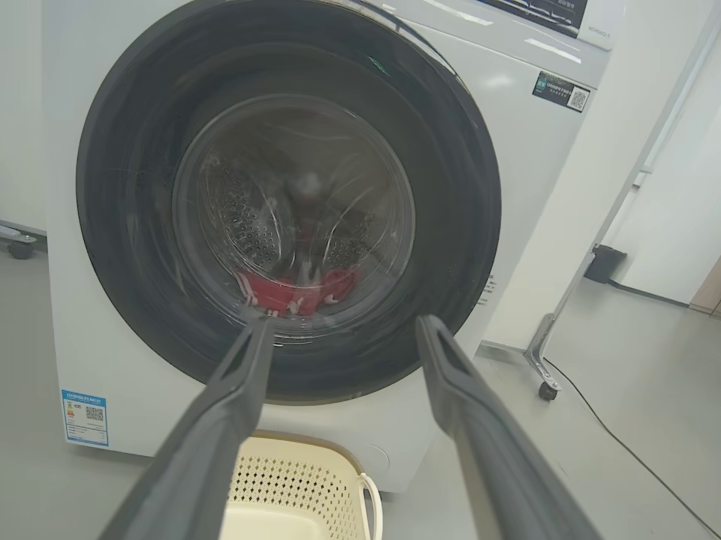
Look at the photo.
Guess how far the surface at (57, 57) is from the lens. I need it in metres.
Approximately 0.344 m
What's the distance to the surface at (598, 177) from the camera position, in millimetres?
Approximately 1059 mm
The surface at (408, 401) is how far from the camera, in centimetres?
Approximately 54.6 cm
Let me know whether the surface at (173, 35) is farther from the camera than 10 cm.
Yes
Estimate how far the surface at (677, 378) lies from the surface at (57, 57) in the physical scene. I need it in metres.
Approximately 2.167 m
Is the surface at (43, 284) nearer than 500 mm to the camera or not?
No
